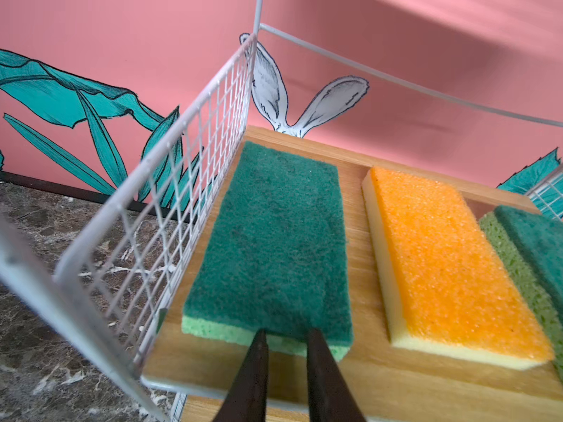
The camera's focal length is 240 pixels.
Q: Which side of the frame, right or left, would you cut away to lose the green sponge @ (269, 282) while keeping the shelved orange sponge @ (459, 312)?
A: Left.
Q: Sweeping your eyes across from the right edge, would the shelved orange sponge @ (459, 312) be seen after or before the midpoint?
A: Before.
